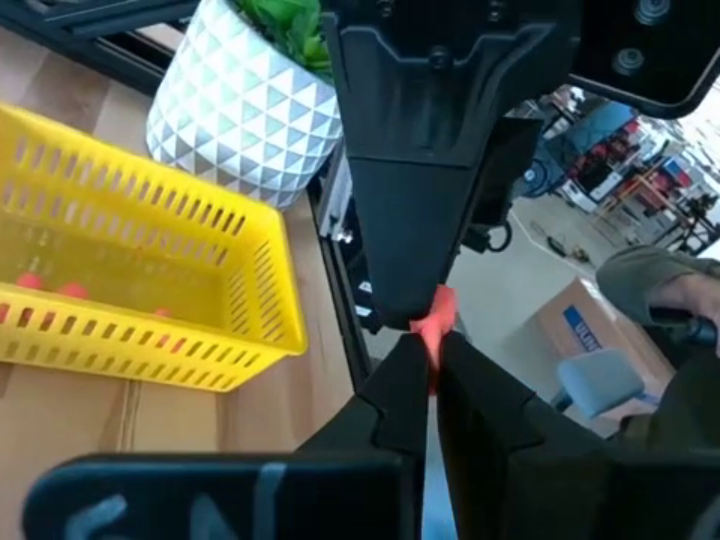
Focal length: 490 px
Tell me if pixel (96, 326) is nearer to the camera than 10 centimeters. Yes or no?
no
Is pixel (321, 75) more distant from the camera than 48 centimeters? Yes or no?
no
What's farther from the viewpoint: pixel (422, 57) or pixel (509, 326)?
pixel (509, 326)
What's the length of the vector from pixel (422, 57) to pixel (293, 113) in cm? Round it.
23 centimeters
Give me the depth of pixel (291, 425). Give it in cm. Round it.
27 centimeters
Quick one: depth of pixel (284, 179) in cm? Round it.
36 centimeters
